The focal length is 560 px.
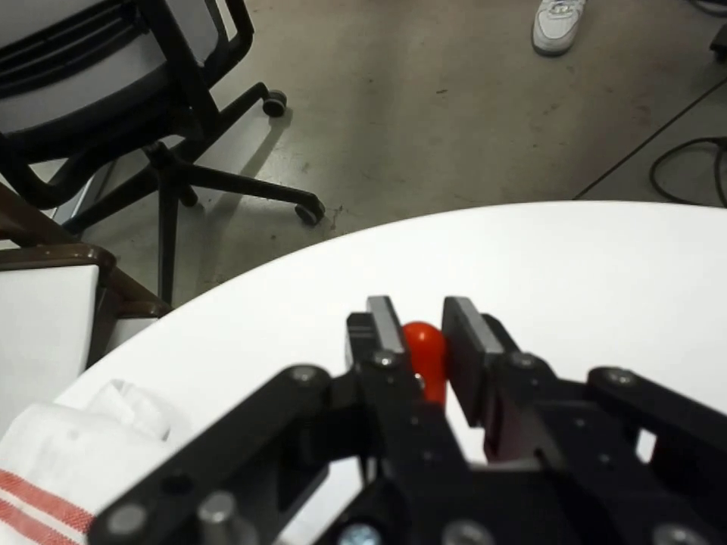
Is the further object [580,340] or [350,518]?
[580,340]

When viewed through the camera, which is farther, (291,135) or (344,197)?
(291,135)

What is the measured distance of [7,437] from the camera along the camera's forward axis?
1.079 ft

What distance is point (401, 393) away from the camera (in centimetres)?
11.5

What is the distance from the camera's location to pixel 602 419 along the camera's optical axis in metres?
0.106

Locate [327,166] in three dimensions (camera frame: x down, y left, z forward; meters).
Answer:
(-0.280, 0.096, 1.458)

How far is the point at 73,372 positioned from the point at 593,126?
1253mm

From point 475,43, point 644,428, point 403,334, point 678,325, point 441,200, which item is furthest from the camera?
point 475,43

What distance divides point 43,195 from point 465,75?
1096 mm

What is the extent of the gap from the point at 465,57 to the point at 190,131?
0.904 m

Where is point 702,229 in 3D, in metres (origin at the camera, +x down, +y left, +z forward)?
(-0.027, -0.211, 0.369)

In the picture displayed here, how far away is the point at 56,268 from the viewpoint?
63.0 cm

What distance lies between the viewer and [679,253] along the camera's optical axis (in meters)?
0.363

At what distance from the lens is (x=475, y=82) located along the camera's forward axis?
1.507m

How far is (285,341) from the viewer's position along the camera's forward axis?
0.372 m

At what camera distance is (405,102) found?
1516 millimetres

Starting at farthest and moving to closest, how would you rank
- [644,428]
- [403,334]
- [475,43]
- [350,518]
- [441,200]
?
[475,43] → [441,200] → [403,334] → [644,428] → [350,518]

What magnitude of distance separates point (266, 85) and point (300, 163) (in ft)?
1.115

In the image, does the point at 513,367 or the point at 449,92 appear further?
the point at 449,92

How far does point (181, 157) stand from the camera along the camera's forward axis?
1.313 m

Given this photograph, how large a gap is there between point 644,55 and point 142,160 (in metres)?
1.326

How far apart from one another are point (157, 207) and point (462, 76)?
0.902 m

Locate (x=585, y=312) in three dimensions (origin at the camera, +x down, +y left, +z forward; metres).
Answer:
(0.024, -0.134, 0.353)
